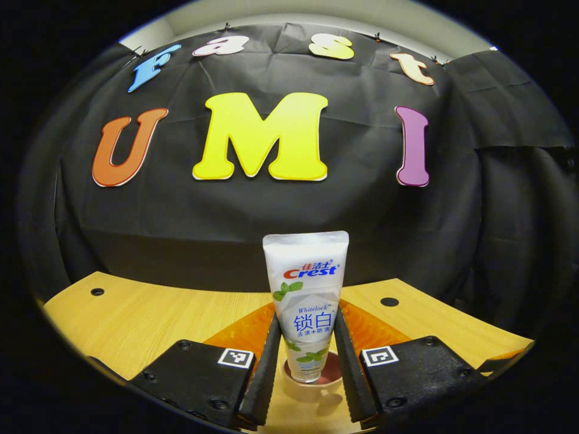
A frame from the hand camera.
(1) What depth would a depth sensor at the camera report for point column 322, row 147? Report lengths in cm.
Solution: 47.5 centimeters.
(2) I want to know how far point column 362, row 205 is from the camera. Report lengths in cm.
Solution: 48.4 centimeters.
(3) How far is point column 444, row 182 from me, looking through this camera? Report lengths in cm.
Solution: 48.7 centimeters.
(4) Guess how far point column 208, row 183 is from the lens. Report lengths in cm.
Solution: 43.4 centimeters.
